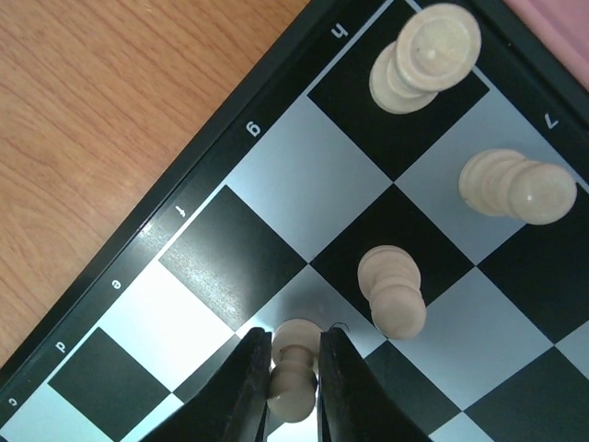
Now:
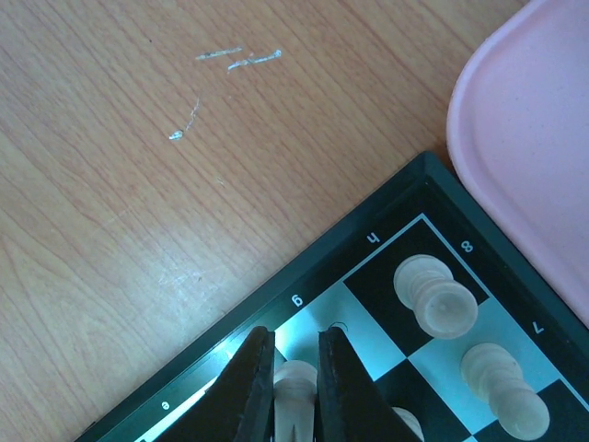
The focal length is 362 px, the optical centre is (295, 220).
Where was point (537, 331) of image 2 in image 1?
[551, 125]
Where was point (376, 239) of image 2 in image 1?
[344, 32]
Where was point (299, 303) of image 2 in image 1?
[256, 132]
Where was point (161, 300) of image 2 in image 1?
[100, 173]
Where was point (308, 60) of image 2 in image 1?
out of view
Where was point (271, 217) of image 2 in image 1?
[215, 47]
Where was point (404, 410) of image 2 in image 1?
[393, 247]
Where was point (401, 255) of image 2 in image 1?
[376, 49]
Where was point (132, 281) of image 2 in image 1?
[63, 155]
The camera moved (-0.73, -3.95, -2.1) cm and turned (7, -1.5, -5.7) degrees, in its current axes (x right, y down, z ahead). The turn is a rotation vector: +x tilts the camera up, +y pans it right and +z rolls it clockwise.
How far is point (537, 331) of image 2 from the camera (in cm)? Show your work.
Match in image 1: (551, 125)
Lens distortion: small
Without the rotation = (551, 125) rotated by (-7, 1.5, 5.7) degrees = (566, 196)
Disparity in y = 196 - 331 = -135 px
Pixels from centre = 196 - 220 = -24 px
Depth = (focal length * move down - pixels from centre * move ahead) / disparity = (362 * (-3.95) - (-24) * (-2.1)) / (-135) = (-1429.9 - 50.4) / (-135) = -1480.3 / (-135) = 11.0 cm
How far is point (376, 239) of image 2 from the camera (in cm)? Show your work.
Match in image 1: (344, 32)
Lens distortion: small
Without the rotation = (344, 32) rotated by (-7, 1.5, 5.7) degrees = (366, 90)
Disparity in y = 90 - 239 = -149 px
Pixels from centre = 90 - 220 = -130 px
Depth = (focal length * move down - pixels from centre * move ahead) / disparity = (362 * (-3.95) - (-130) * (-2.1)) / (-149) = (-1429.9 - 273) / (-149) = -1702.9 / (-149) = 11.4 cm
